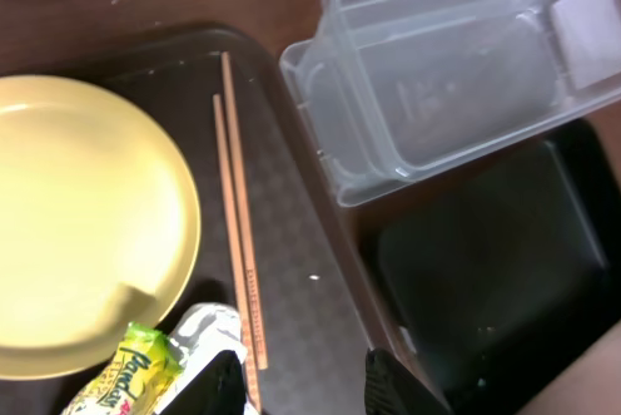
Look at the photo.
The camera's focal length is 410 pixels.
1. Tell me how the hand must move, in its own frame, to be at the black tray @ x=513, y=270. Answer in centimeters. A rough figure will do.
right by 20 cm; down by 13 cm; forward by 25 cm
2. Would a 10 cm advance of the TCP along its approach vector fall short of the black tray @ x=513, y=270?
yes
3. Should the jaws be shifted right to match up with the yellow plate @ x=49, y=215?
no
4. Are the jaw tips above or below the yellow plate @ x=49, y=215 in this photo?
below
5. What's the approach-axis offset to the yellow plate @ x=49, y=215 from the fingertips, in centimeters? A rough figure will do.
16 cm
